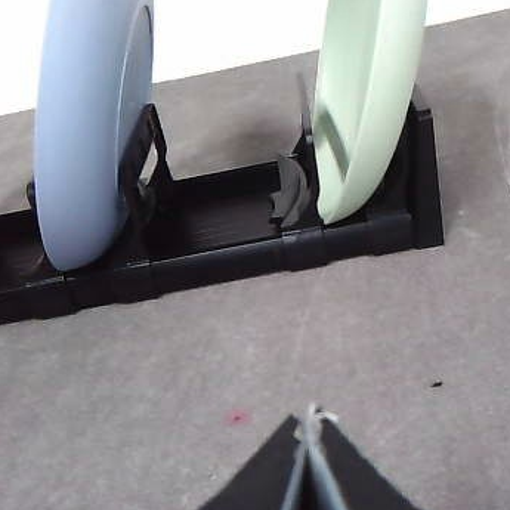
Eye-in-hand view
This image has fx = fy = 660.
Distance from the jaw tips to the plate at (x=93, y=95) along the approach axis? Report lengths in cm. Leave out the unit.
19.6
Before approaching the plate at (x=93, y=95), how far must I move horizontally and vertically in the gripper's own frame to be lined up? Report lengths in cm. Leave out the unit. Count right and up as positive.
-9.8, 5.0
